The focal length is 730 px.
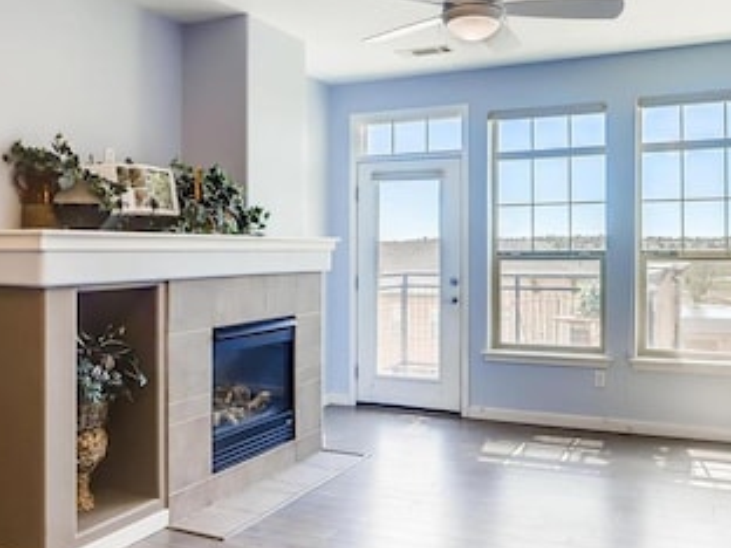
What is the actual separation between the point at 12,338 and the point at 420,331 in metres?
3.64

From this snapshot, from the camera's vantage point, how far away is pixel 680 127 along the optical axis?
5200 millimetres

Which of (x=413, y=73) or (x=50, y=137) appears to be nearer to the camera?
(x=50, y=137)

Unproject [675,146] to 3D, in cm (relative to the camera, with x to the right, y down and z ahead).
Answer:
(222, -91, 521)

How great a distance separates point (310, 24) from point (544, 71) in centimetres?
191

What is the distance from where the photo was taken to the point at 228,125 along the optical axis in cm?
460

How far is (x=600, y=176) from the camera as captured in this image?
5452 mm

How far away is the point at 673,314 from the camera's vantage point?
524 cm

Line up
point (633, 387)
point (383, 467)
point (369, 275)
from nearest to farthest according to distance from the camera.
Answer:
point (383, 467) → point (633, 387) → point (369, 275)

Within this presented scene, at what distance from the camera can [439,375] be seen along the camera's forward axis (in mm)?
5994

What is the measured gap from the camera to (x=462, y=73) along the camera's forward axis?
230 inches

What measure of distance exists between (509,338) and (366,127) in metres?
2.16

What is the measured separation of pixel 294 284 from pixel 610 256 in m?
2.39

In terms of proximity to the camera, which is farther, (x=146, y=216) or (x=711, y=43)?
(x=711, y=43)

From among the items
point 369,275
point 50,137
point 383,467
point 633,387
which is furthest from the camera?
point 369,275

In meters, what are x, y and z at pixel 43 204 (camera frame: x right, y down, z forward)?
(-1.57, -0.34, 3.61)

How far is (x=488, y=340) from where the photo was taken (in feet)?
19.0

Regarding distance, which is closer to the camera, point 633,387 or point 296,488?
point 296,488

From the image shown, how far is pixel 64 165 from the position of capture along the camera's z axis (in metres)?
3.65

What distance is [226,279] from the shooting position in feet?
13.0

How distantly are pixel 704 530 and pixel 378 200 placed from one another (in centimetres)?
369

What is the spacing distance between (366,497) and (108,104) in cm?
259

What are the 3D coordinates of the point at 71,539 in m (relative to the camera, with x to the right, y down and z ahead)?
(-1.22, 1.10, 3.06)
